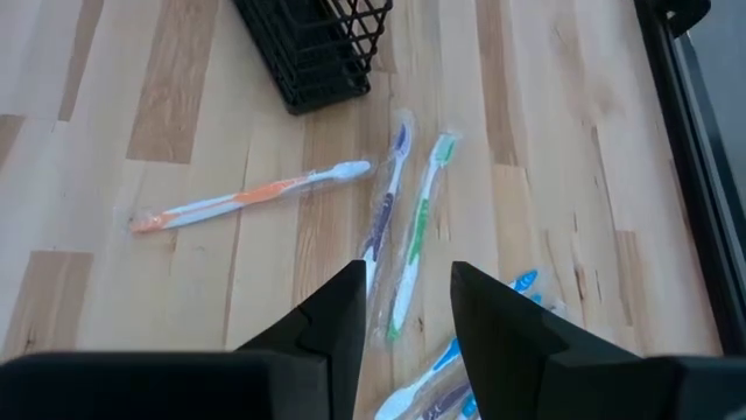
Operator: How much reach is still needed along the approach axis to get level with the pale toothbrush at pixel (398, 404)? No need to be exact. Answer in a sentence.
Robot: Counting only the direction the gripper points, the pale toothbrush at pixel (398, 404) is ahead of the jaw tips by 4 in.
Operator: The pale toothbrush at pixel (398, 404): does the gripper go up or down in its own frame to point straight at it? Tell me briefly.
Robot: The gripper should go down.
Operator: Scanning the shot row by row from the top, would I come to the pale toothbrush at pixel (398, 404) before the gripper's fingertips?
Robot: No.
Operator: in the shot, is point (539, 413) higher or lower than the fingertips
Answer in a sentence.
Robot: Point (539, 413) is lower in the shot.
